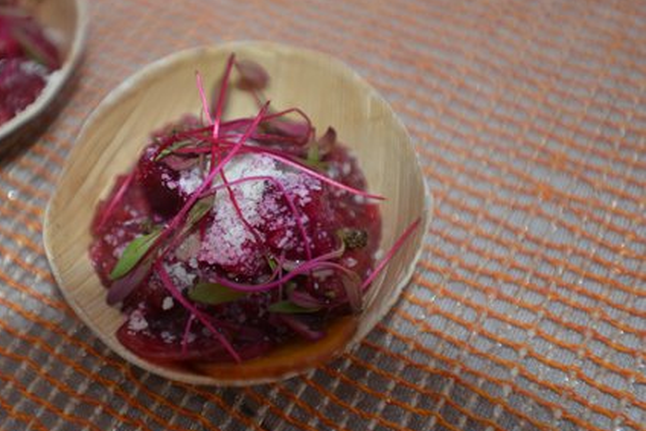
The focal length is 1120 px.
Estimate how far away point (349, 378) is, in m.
0.313
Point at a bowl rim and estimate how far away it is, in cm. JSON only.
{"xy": [163, 70], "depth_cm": 35.1}
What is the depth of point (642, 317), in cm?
31.4
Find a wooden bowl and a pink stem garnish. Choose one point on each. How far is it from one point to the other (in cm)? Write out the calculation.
Wooden bowl: at (182, 98), depth ≈ 35.7 cm
Pink stem garnish: at (390, 253), depth ≈ 30.6 cm
Offset in the image plane ≈ 7.3 cm
Depth offset = 35.7 − 30.6 = 5.1 cm
Distance = √(offset in the image plane² + depth offset²) = √(7.3² + 5.1²) = 8.9 cm
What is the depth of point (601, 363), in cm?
30.8
